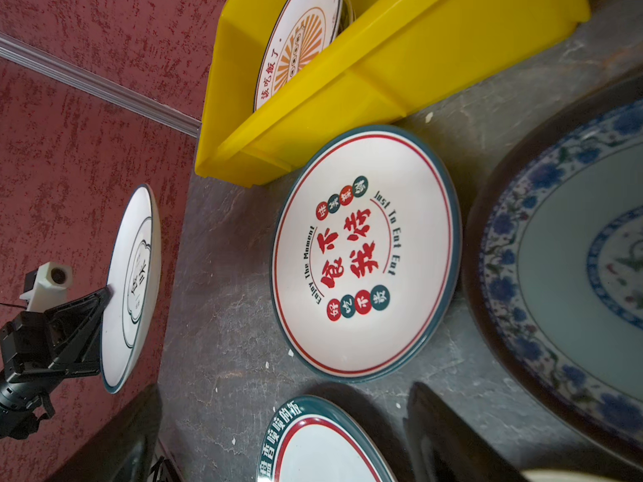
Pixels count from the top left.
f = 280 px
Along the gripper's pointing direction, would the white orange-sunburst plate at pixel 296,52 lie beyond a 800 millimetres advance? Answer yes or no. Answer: no
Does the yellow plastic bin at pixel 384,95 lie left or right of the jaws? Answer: right
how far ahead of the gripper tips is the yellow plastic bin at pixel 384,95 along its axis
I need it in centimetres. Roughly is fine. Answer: about 17 centimetres
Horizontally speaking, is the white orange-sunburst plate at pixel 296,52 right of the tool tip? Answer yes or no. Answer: yes
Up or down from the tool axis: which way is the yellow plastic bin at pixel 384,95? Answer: up
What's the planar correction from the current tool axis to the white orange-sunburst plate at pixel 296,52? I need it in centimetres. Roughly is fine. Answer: 2 centimetres to the right and 12 centimetres up
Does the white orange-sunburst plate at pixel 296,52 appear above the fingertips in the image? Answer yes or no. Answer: yes
